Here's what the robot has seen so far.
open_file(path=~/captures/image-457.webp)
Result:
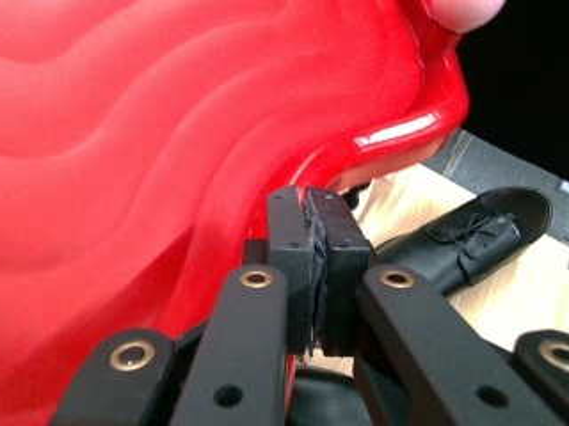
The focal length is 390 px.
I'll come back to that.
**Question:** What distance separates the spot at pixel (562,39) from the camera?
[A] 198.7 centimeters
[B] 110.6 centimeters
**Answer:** [B] 110.6 centimeters

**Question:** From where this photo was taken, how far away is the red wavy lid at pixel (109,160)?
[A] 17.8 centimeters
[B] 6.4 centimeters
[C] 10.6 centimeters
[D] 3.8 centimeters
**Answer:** [C] 10.6 centimeters

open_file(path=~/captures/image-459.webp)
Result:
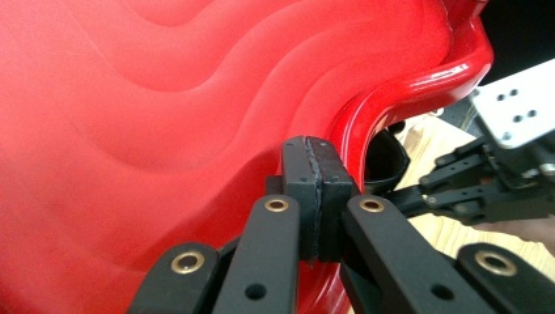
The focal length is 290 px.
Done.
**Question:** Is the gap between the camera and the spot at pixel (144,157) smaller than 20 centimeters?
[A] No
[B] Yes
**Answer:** [B] Yes

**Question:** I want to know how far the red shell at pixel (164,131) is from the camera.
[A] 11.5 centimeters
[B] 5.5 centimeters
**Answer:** [A] 11.5 centimeters

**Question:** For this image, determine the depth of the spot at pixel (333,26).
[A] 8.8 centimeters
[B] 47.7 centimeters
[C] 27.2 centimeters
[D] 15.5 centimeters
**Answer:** [D] 15.5 centimeters

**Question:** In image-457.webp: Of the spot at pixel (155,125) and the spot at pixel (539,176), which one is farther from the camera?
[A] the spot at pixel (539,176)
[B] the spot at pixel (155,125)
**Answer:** [A] the spot at pixel (539,176)

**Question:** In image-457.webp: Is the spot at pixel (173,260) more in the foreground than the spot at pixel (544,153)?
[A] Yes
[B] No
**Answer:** [A] Yes

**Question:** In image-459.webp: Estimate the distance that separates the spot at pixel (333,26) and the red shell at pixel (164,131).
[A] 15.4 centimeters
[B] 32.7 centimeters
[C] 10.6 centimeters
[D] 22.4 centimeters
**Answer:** [C] 10.6 centimeters

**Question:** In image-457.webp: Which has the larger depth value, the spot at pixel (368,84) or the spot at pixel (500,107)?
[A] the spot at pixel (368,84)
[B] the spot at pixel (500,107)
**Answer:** [B] the spot at pixel (500,107)

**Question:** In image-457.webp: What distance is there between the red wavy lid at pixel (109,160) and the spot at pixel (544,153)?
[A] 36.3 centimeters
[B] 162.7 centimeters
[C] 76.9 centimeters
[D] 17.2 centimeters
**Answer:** [B] 162.7 centimeters

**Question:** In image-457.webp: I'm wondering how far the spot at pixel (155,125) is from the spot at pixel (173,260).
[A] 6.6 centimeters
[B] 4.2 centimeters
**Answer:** [B] 4.2 centimeters

